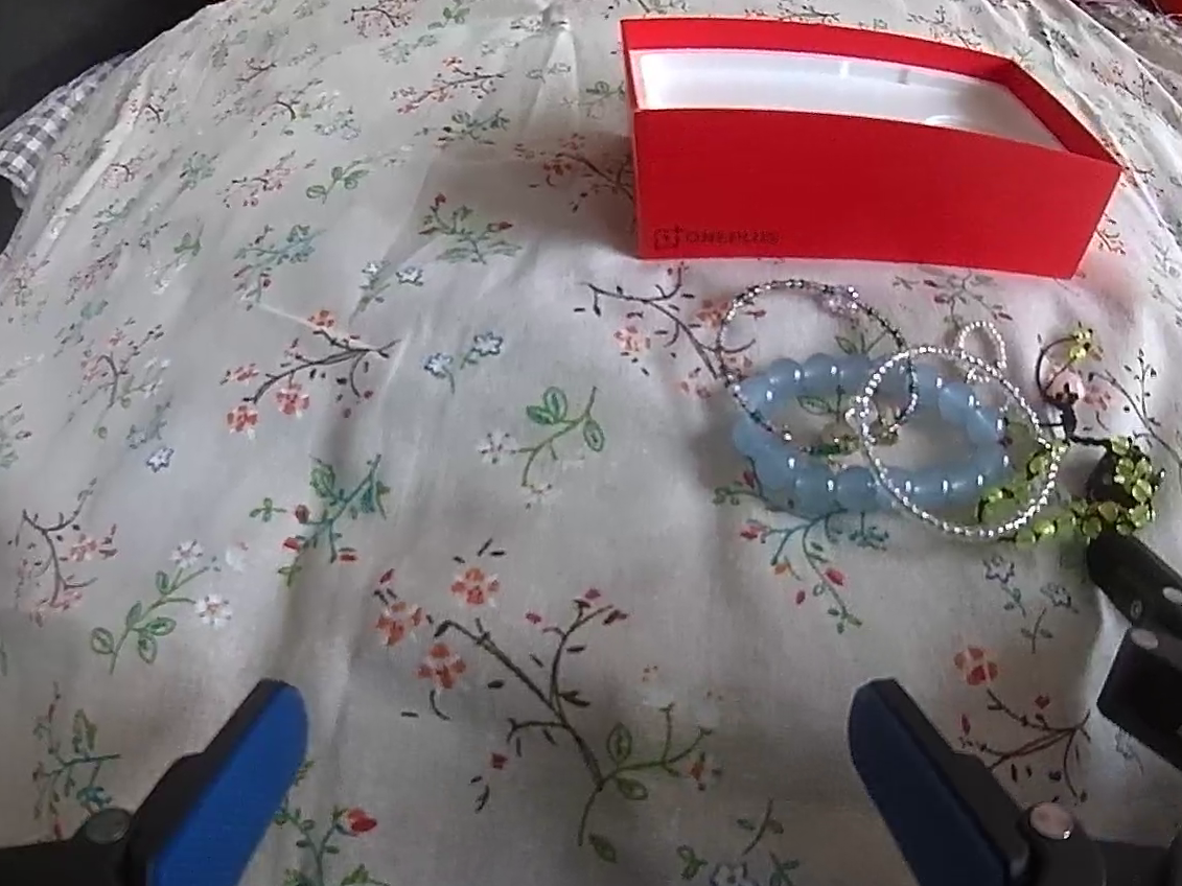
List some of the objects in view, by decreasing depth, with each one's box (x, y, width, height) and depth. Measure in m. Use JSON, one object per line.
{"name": "red cardboard box", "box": [622, 18, 497, 260], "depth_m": 0.160}
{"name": "blue bead bracelet", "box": [733, 353, 280, 165], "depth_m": 0.159}

